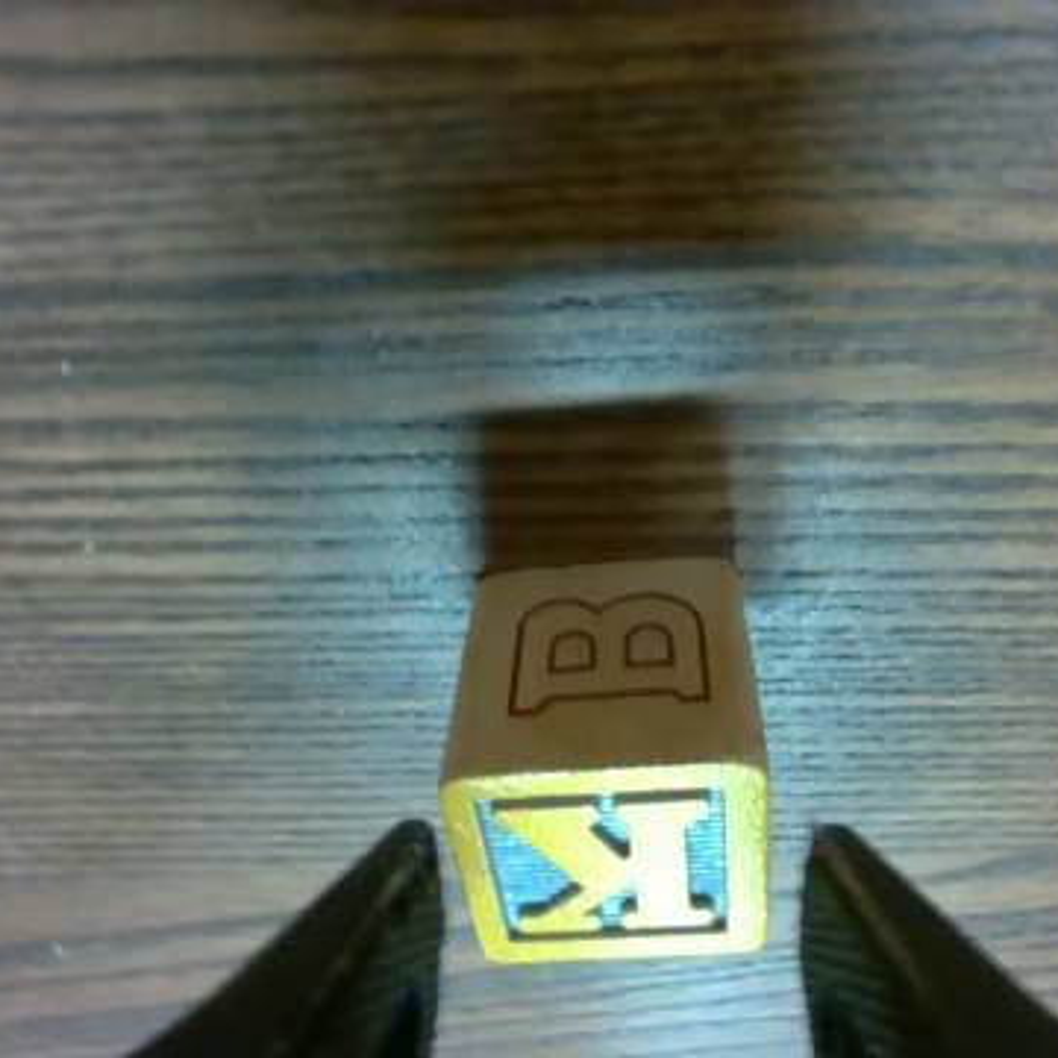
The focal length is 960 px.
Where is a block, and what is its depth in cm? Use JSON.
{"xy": [603, 759], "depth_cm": 8.5}
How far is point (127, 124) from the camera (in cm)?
8.1
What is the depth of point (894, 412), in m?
0.10
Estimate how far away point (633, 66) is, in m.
0.08
